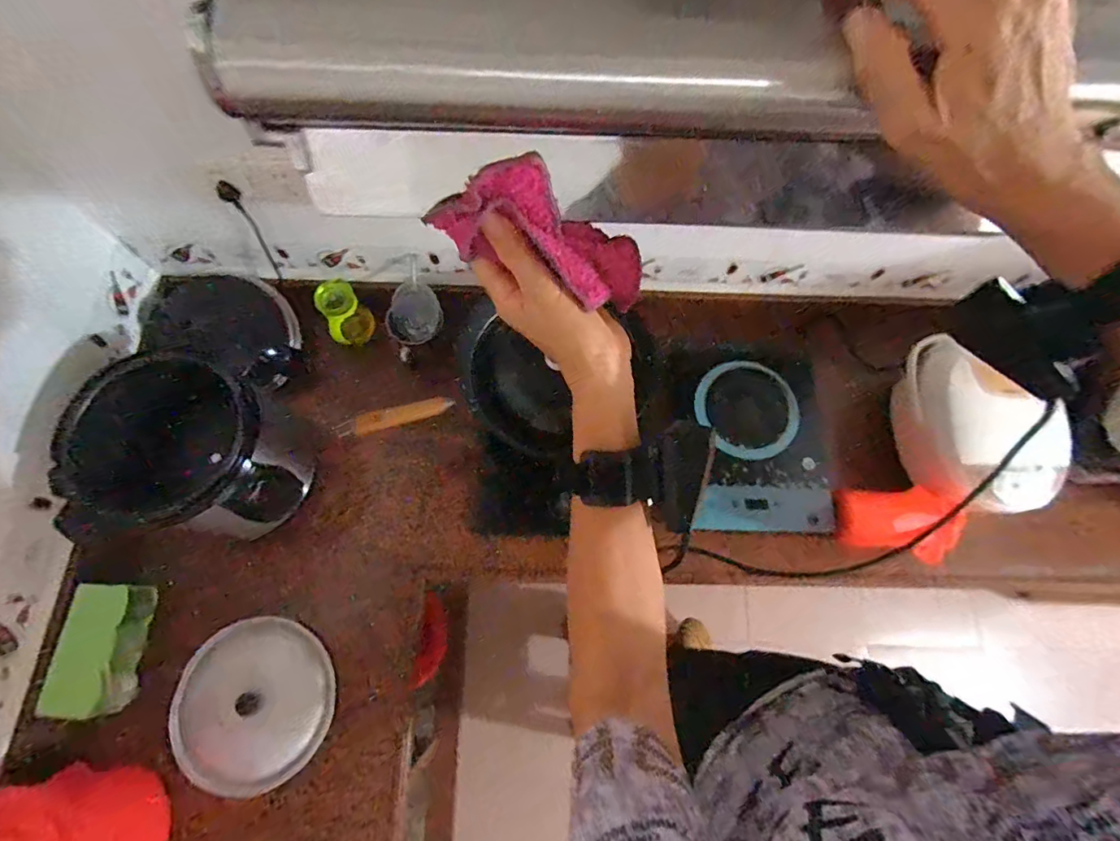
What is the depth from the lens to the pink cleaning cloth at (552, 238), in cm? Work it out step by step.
Edges: (469, 176), (622, 312)
Physical size across the line of sight ≈ 13.1 cm
Size in the image = √((622 - 469)² + (312 - 176)²) = 205 px
Focal length ≈ 500 px
Distance from the camera = focal length · physical size / size in the image = 500 · 13.1 / 205 = 32.0 cm
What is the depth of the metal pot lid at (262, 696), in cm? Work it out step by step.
Edges: (252, 618), (252, 798)
Physical size across the line of sight ≈ 31.1 cm
Size in the image = 798 - 618 = 180 px
Distance from the camera = focal length · physical size / size in the image = 500 · 31.1 / 180 = 86.4 cm
